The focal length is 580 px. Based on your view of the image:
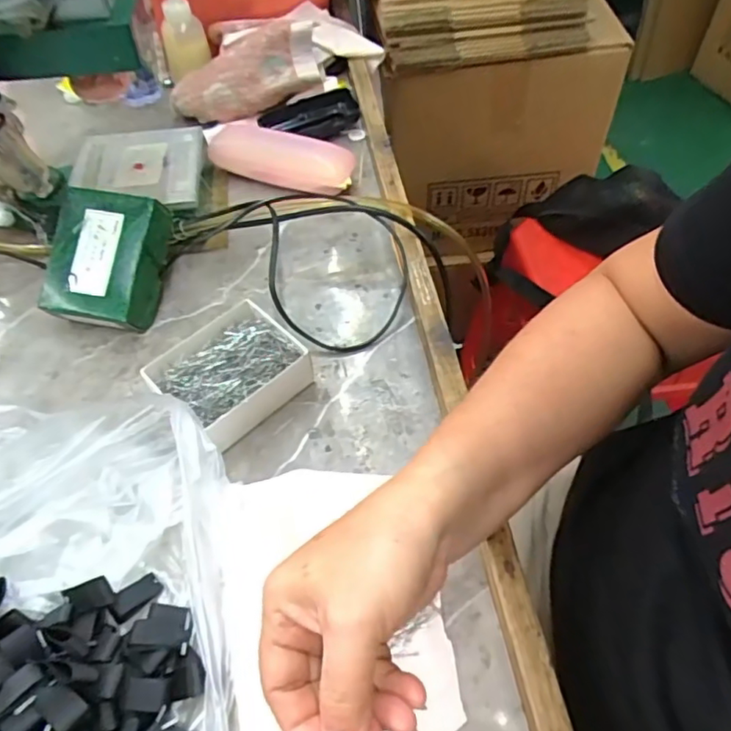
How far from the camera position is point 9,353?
490 mm

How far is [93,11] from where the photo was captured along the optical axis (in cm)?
41.9

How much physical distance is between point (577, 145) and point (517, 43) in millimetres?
189

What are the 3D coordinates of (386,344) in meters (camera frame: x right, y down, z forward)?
(0.017, -0.018, 0.481)

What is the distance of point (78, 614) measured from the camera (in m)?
0.352

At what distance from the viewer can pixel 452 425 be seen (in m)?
0.294

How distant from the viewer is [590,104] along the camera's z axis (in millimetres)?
778

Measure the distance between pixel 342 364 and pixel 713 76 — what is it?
1.708 metres

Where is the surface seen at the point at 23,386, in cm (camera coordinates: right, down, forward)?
(-27.5, 1.7, 46.8)

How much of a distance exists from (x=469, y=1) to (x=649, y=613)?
2.221ft

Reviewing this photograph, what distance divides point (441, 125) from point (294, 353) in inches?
19.30

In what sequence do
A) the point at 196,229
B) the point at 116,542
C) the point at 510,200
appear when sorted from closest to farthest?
the point at 116,542 → the point at 196,229 → the point at 510,200

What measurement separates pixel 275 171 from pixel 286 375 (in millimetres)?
252

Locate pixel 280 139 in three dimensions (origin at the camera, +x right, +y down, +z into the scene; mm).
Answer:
(-84, -223, 574)

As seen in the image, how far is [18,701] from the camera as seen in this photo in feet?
0.977

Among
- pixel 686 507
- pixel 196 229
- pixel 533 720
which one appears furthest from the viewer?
pixel 196 229

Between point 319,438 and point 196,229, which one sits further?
point 196,229

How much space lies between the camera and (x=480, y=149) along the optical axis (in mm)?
821

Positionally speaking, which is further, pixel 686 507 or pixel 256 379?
pixel 256 379

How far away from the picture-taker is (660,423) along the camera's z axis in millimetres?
389

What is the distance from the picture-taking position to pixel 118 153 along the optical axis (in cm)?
56.4

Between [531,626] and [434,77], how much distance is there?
0.627 metres
